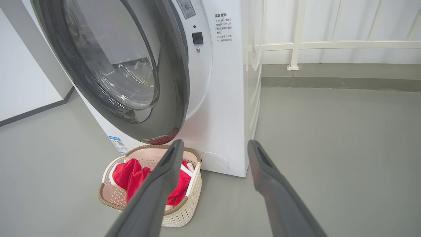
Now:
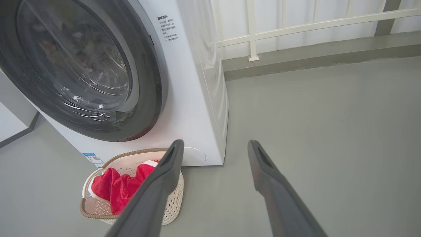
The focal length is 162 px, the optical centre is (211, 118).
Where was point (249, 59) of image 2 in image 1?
[288, 68]
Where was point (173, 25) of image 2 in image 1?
[230, 25]
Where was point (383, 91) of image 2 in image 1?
out of view
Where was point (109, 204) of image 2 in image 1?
[125, 194]
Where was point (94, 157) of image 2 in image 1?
[118, 142]
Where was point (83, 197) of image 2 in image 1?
[103, 181]
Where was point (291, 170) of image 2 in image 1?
[322, 201]
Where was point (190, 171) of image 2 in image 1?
[210, 177]
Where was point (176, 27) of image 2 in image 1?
[232, 28]
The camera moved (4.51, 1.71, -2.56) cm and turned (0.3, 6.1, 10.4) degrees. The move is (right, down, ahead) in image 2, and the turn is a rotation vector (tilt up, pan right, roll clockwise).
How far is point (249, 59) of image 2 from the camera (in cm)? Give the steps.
Match in image 1: (288, 68)
Lens distortion: small
Corrected for the turn = (288, 68) rotated by (-0.3, -6.1, -10.4) degrees = (258, 60)
Disparity in x = 258 - 249 = 9 px, too small to triangulate
Estimated depth ~ 103.8 cm
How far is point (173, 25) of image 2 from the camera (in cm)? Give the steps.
Match in image 1: (230, 25)
Lens distortion: small
Corrected for the turn = (230, 25) rotated by (-0.3, -6.1, -10.4) degrees = (196, 26)
Disparity in x = 196 - 173 = 23 px
Pixels from centre = 196 - 211 = -15 px
Depth = (focal length * move right - pixels from centre * move ahead) / disparity = (162 * 4.51 - (-15) * (-2.56)) / 23 = (730.62 - 38.4) / 23 = 692.22 / 23 = 30.1 cm
